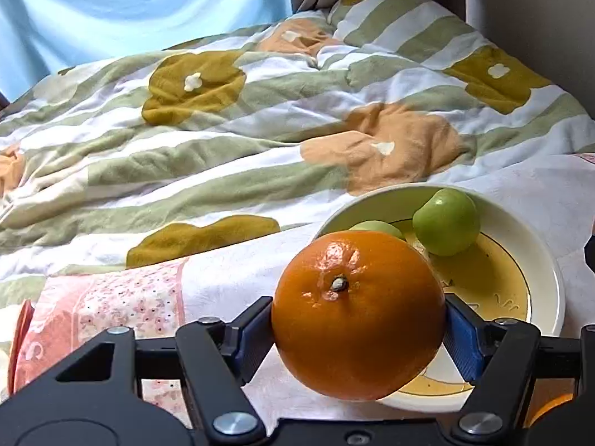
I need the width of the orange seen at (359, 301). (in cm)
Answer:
5.5 cm
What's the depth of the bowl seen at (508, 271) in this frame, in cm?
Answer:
32.4 cm
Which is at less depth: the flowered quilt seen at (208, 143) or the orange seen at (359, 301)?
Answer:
the orange
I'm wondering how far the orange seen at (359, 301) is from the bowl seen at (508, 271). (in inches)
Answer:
9.5 in
